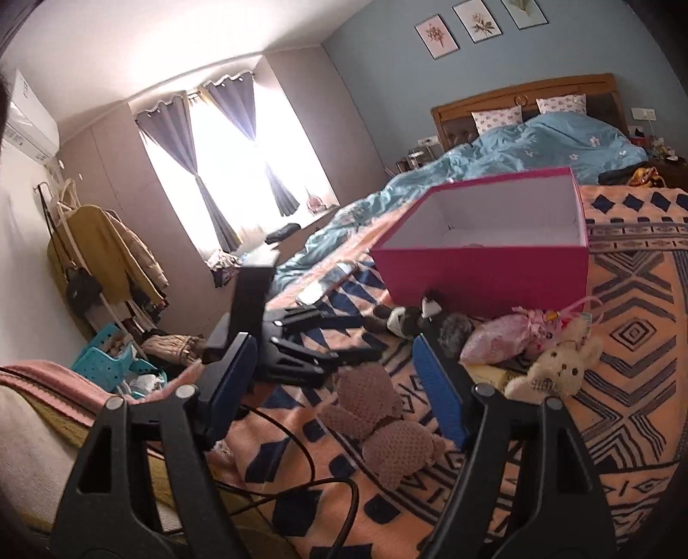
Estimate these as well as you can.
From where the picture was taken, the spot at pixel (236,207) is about 96 in away.
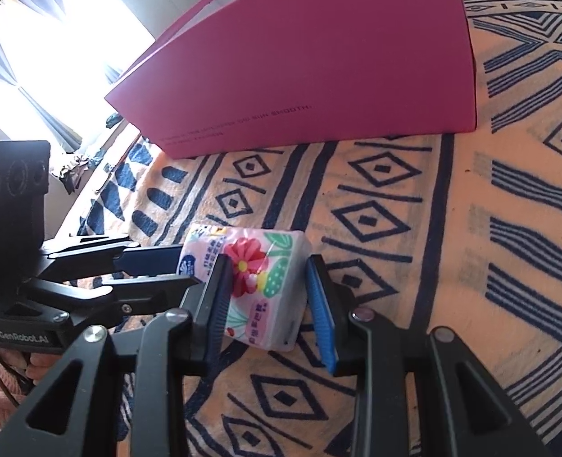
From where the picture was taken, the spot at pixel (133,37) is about 71 in away.
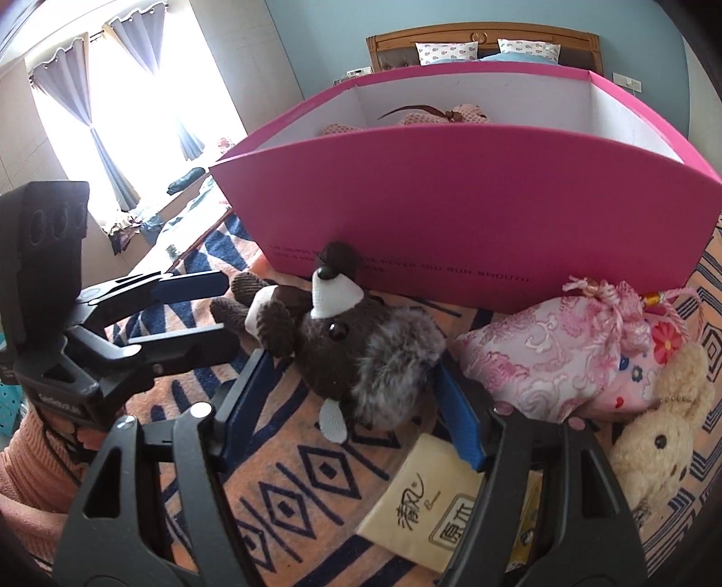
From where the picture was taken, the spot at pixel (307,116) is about 9 in away.
